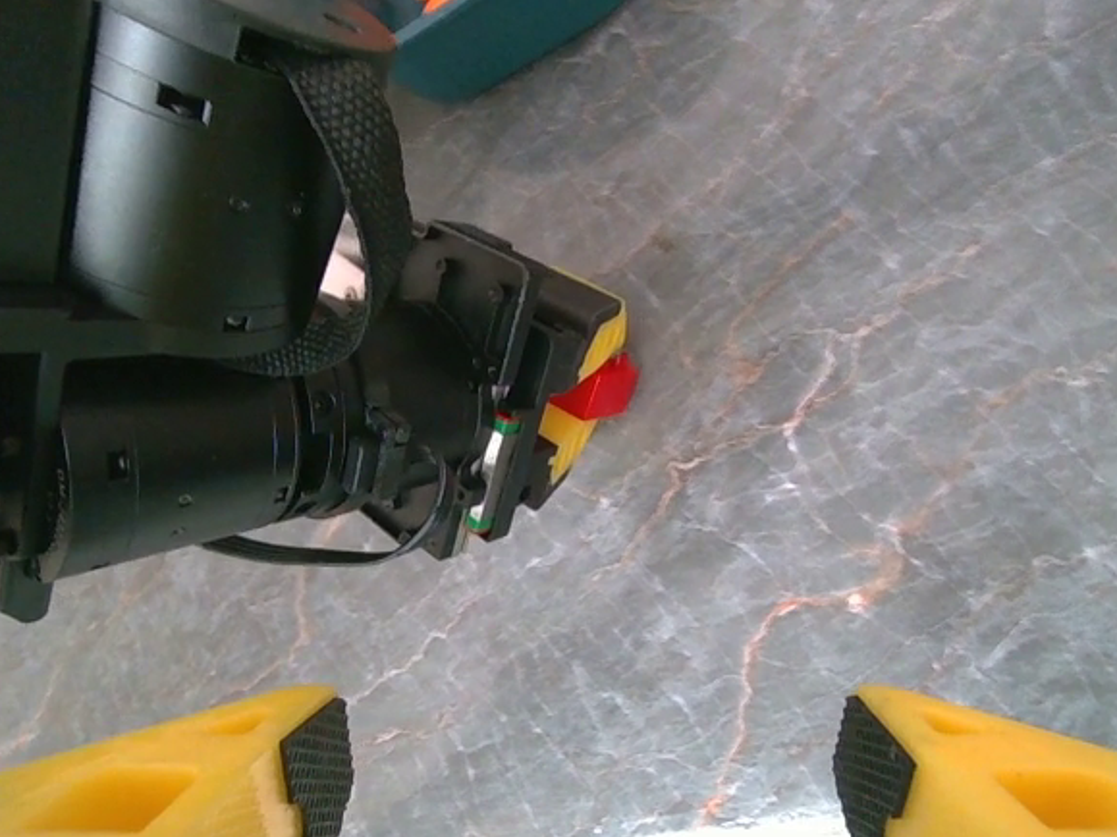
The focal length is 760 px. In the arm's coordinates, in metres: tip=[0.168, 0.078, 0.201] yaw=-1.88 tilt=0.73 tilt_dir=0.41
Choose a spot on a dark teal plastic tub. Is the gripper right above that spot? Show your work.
Dark teal plastic tub: pixel (467, 47)
Spot straight below the gripper: (874, 572)
Offset right in the picture: about -0.147 m
Offset up in the picture: about 0.213 m
Picture right, in the arm's axes = (cos(yaw), sin(yaw)) = (cos(-1.88), sin(-1.88)) = (-0.304, -0.953)
Picture up, in the arm's axes = (-sin(yaw), cos(yaw)) = (0.953, -0.304)
Move = offset right * picture right + offset up * picture up = -0.147 * (-0.304, -0.953) + 0.213 * (0.953, -0.304) = (0.248, 0.075) m
New position = tip + move = (0.168, 0.078) + (0.248, 0.075) = (0.416, 0.153) m
Length of the move = sqrt(0.248^2 + 0.075^2) = 0.259 m
Lined up (within 0.02 m)? 0.259 >= 0.02, so no
